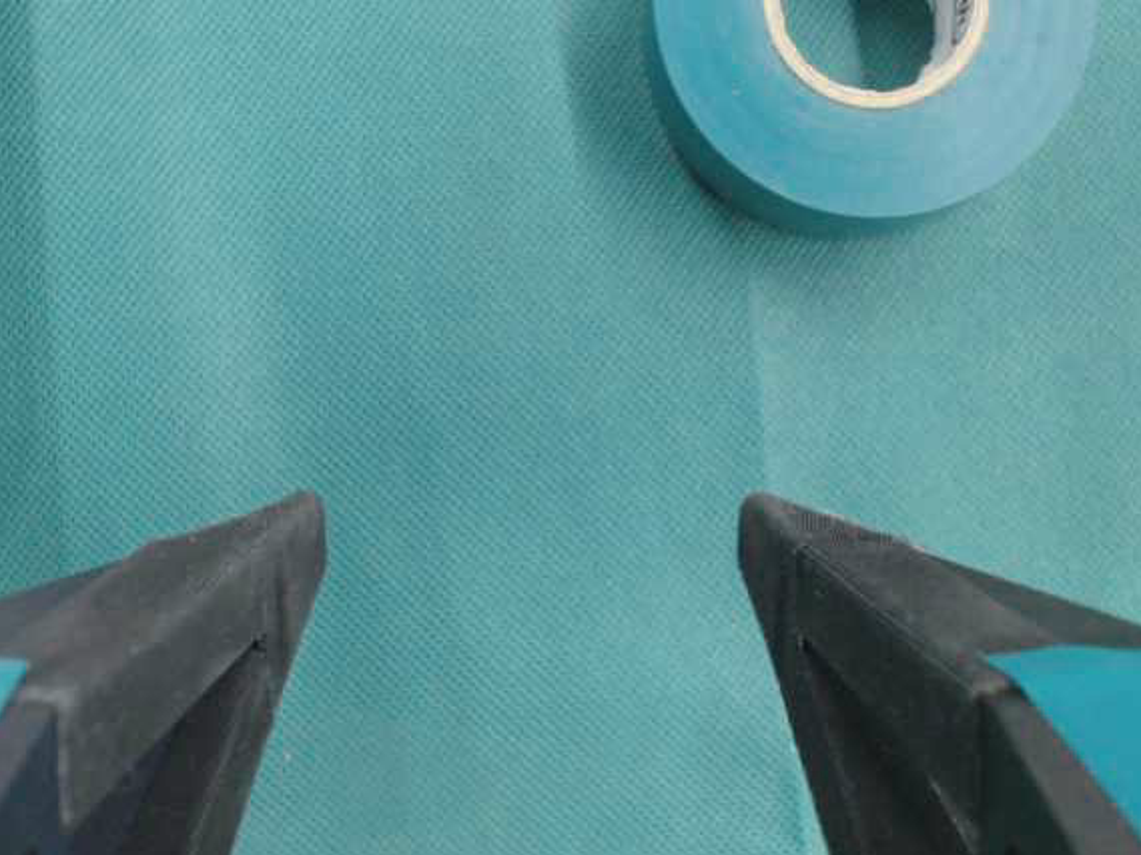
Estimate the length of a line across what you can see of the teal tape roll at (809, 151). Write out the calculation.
Physical size ≈ 6.3 cm
Edges: (662, 116), (1059, 116)
Size in the image = 1059 - 662 = 397 px
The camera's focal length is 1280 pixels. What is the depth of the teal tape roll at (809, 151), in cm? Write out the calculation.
Depth = focal length × physical size / size in the image = 1280 × 6.3 / 397 = 20.3 cm
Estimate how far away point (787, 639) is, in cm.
14.6
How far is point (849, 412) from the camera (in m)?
0.22
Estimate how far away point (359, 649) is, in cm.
22.0
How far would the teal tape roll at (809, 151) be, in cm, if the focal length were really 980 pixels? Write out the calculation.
Depth = focal length × physical size / size in the image = 980 × 6.3 / 397 = 15.6 cm
